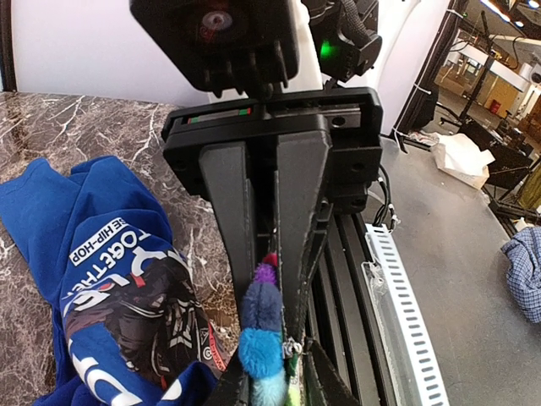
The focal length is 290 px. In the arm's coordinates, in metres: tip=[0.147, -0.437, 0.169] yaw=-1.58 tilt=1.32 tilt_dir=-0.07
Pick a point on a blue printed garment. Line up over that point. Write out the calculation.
Blue printed garment: at (136, 342)
Going straight down, the gripper lands: below the image
Offset right in the image ≈ -0.064 m
Offset up in the image ≈ 0.020 m
Image right, in the arm's axes = (cos(yaw), sin(yaw)) = (cos(-1.58), sin(-1.58)) = (-0.009, -1.000)
Image up, in the arm's axes = (-sin(yaw), cos(yaw)) = (1.000, -0.009)
Move = offset right * image right + offset up * image up = -0.064 * (-0.009, -1.000) + 0.020 * (1.000, -0.009) = (0.021, 0.064) m
Goal = tip + move = (0.147, -0.437) + (0.021, 0.064) = (0.168, -0.373) m
Distance to move = sqrt(0.021^2 + 0.064^2) = 0.067 m
Lined up to begin with (within 0.02 m)? 0.067 >= 0.02, so no
